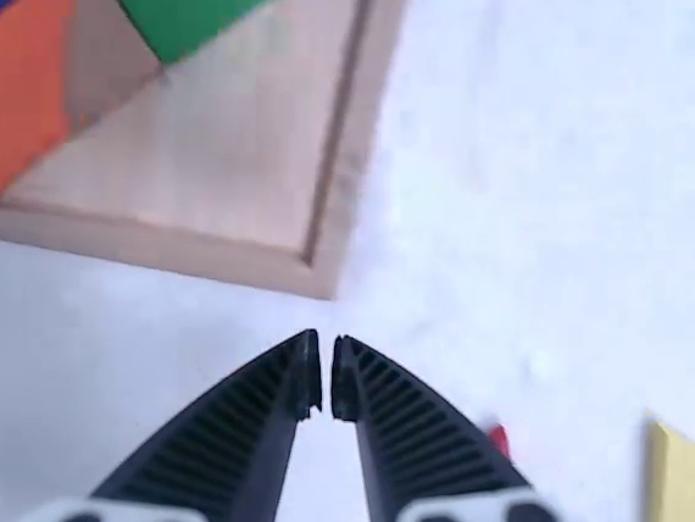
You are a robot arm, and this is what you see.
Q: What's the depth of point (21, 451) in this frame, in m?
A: approx. 0.209 meters
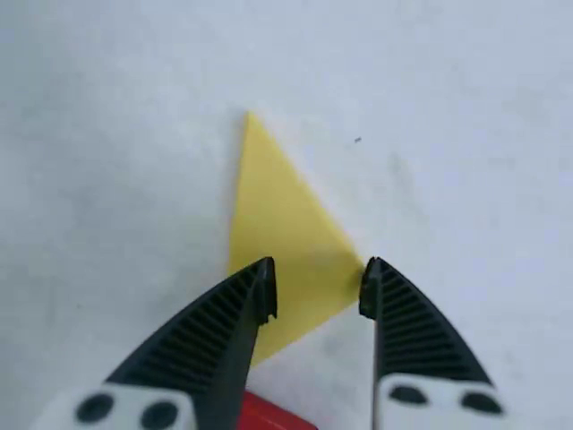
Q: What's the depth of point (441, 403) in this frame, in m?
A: approx. 0.074 meters
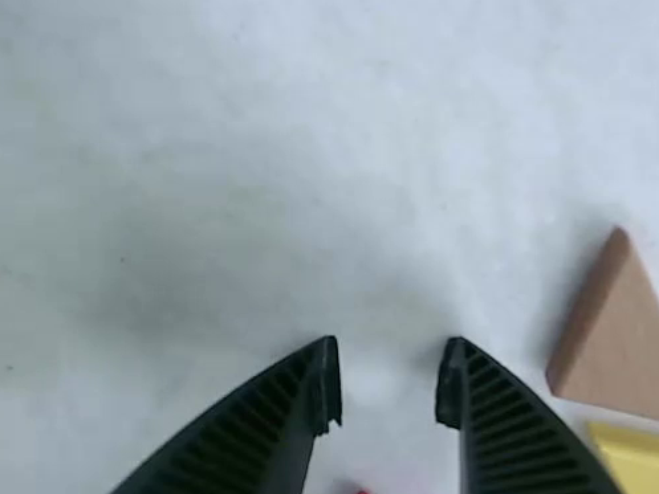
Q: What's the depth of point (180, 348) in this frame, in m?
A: approx. 0.127 meters
